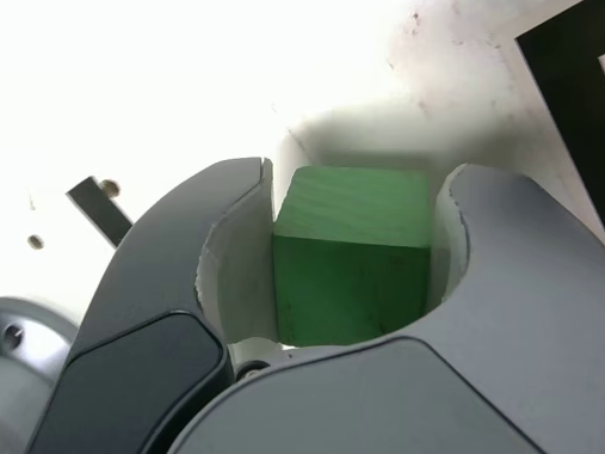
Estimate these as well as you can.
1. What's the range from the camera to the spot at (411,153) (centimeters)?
17.3
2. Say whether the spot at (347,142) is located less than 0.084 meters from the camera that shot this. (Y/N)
N
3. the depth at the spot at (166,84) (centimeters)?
17.6
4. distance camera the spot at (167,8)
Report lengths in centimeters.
16.0
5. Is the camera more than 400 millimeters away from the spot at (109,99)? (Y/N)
N
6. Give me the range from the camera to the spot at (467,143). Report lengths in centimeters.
16.8
